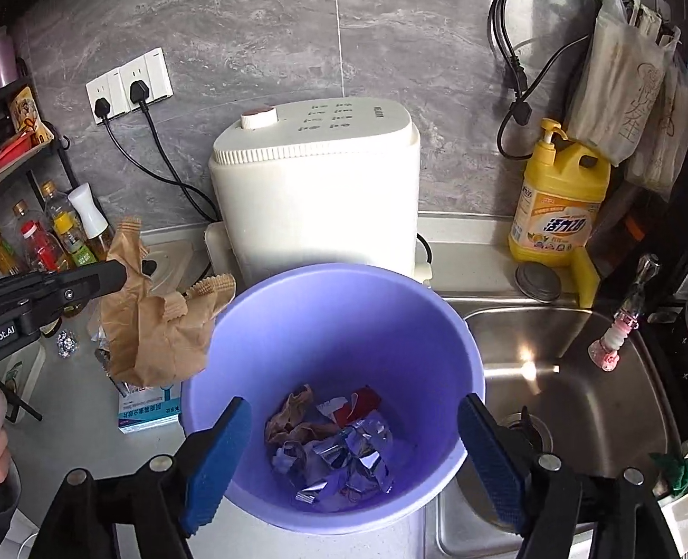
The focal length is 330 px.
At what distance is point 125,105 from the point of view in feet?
1.24

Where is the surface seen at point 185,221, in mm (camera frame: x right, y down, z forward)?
(-298, -114, 554)

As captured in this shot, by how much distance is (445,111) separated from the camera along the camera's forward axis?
1.306ft

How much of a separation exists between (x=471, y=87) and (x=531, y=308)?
1.084 ft

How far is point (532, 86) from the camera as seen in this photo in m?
0.29

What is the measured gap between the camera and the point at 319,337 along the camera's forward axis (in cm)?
29.2

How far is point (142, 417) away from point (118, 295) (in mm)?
254

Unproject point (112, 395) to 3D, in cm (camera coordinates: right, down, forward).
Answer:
(-33.4, 15.5, 35.3)

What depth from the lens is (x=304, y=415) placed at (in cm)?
31.0

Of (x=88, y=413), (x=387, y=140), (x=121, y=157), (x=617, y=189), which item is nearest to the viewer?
(x=387, y=140)

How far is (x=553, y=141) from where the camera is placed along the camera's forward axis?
352 mm

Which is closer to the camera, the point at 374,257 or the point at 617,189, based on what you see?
the point at 374,257

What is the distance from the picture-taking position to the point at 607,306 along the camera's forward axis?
396 millimetres

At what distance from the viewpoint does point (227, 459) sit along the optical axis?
8.7 centimetres

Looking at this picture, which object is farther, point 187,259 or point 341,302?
point 187,259

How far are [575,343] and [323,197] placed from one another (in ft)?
1.59

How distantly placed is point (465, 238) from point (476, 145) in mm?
163
